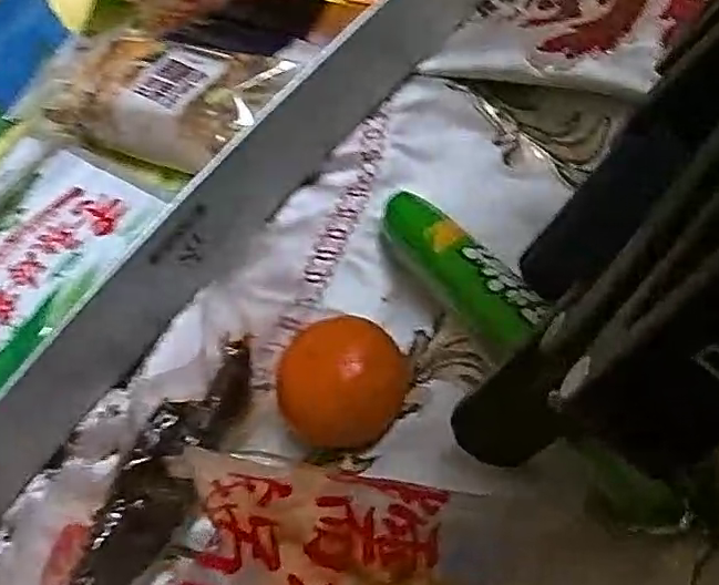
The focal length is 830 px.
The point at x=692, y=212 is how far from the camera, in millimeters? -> 111 mm
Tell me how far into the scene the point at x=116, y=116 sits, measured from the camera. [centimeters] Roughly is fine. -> 29 cm
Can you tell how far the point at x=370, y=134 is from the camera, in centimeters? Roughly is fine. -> 28 cm
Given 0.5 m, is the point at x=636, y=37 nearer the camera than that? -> Yes
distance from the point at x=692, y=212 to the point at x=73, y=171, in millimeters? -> 260 mm
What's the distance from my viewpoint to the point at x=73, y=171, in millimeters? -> 313 mm
